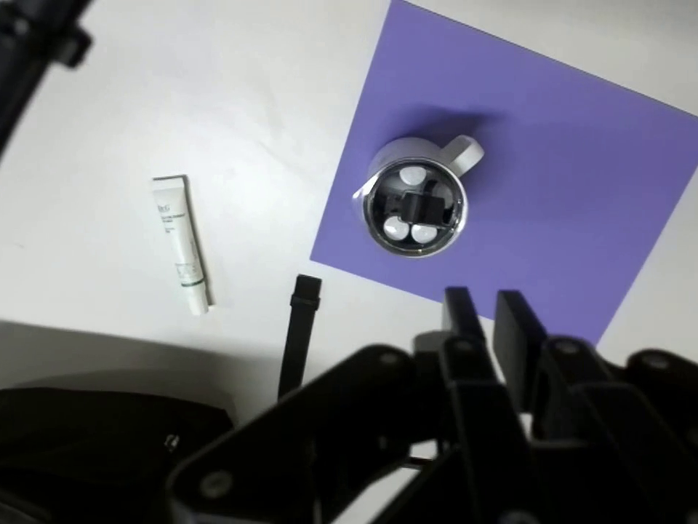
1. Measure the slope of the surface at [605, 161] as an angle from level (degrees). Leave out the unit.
0
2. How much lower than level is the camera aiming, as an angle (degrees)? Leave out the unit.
67
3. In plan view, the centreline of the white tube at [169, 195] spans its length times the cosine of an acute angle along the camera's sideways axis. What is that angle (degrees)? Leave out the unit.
82
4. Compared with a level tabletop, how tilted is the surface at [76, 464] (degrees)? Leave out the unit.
81
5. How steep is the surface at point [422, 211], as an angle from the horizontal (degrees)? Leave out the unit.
14
